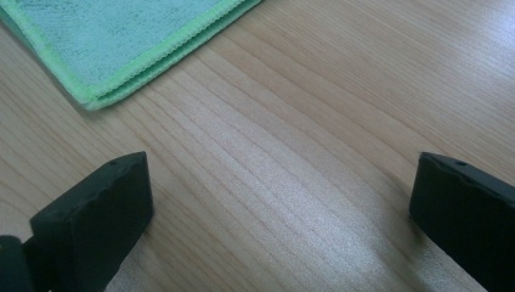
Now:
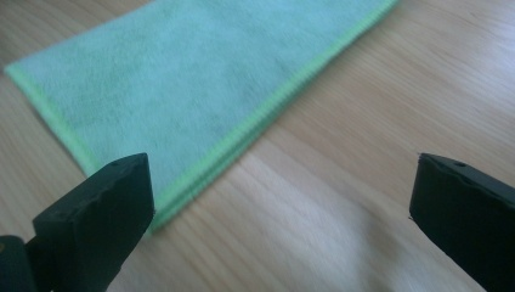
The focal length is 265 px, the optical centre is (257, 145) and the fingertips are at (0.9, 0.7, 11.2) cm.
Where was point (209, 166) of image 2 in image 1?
[165, 53]
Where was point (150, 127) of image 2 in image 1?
[107, 17]
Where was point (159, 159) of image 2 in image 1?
[114, 44]
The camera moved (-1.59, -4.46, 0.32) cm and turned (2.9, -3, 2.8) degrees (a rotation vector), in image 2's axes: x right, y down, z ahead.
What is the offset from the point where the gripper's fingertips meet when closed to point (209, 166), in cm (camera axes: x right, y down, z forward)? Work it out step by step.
In image 1: (165, 53)
Lens distortion: small
With the camera's turn undone = (165, 53) rotated by (-2.9, 3, -2.8) degrees = (178, 73)
Shift in y = 73 - 166 = -93 px
Pixels from centre = 73 - 145 = -72 px
Depth = (focal length * move down - pixels from centre * move ahead) / shift = (265 * (-4.46) - (-72) * 0.32) / (-93) = (-1181.9 - (-23.04)) / (-93) = -1158.86 / (-93) = 12.5 cm
Right of the camera = (x - centre x) * depth / focal length = (209 - 257) * 12.5 / 265 = -2.3 cm
Down from the camera = (y - centre y) * depth / focal length = (166 - 145) * 12.5 / 265 = 1.0 cm
From the fingertips = (right, down, depth) - fingertips = (-2.3, 1.0, 12.5) - (0.9, 0.7, 11.2) = (-3.2, 0.3, 1.3) cm
If I closed now, would that point be between the fingertips? maybe
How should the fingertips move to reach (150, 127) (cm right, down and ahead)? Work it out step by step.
In image 1: (107, 17)
Lens distortion: small
With the camera's turn undone = (107, 17) rotated by (-2.9, 3, -2.8) degrees = (122, 43)
Shift in y = 43 - 127 = -84 px
Pixels from centre = 43 - 145 = -102 px
Depth = (focal length * move down - pixels from centre * move ahead) / shift = (265 * (-4.46) - (-102) * 0.32) / (-84) = (-1181.9 - (-32.64)) / (-84) = -1149.26 / (-84) = 13.7 cm
Right of the camera = (x - centre x) * depth / focal length = (150 - 257) * 13.7 / 265 = -5.5 cm
Down from the camera = (y - centre y) * depth / focal length = (127 - 145) * 13.7 / 265 = -0.9 cm
From the fingertips = (right, down, depth) - fingertips = (-5.5, -0.9, 13.7) - (0.9, 0.7, 11.2) = (-6.4, -1.6, 2.5) cm
If I closed now, would that point be between the fingertips? no
